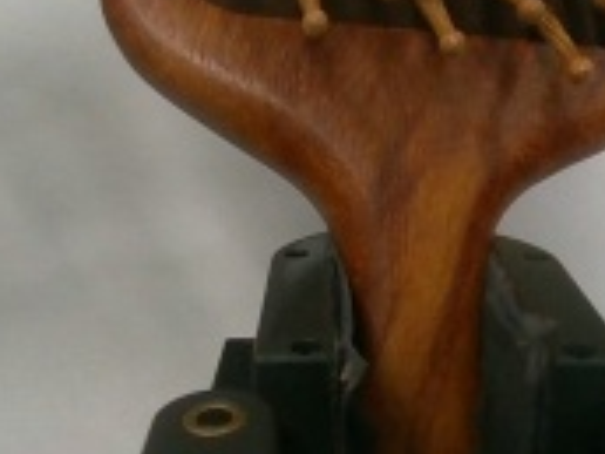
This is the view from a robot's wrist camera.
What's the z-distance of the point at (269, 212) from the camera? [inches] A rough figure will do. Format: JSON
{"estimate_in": 9}
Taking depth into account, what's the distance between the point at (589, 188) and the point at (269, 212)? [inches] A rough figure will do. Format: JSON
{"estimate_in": 4}
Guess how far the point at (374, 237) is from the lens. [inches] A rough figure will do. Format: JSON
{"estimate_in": 3}
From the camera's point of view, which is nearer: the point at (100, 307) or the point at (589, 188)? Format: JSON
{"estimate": "point at (100, 307)"}
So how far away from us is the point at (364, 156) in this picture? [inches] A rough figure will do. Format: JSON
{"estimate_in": 3}
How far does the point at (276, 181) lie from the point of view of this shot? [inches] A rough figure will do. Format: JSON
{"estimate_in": 10}
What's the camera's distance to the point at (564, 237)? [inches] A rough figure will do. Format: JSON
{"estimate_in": 9}
